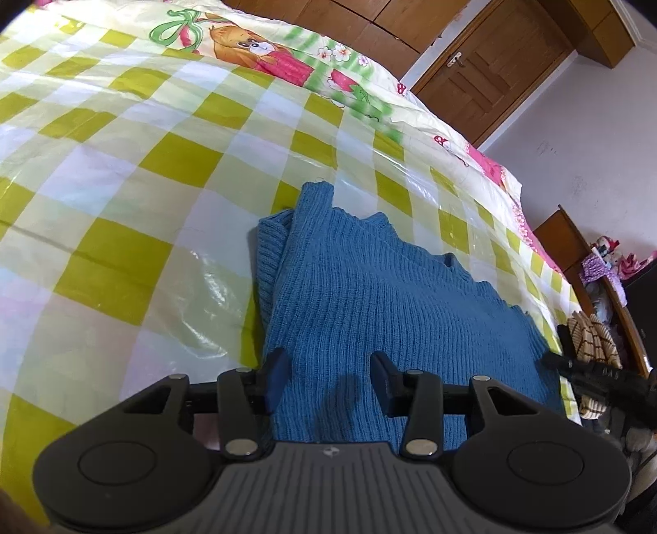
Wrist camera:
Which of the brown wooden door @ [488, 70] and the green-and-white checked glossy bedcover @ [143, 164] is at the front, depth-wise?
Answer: The green-and-white checked glossy bedcover
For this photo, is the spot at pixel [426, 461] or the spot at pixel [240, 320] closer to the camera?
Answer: The spot at pixel [426, 461]
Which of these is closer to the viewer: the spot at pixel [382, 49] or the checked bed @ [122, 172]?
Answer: The checked bed @ [122, 172]
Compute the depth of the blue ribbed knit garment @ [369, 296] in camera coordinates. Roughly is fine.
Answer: 203 millimetres
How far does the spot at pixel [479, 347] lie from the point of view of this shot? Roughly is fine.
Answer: 228 millimetres
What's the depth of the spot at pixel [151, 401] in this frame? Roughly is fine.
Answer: 76 millimetres
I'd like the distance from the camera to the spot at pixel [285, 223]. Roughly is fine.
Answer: 213 millimetres
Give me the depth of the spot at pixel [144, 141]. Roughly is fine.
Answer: 193 millimetres
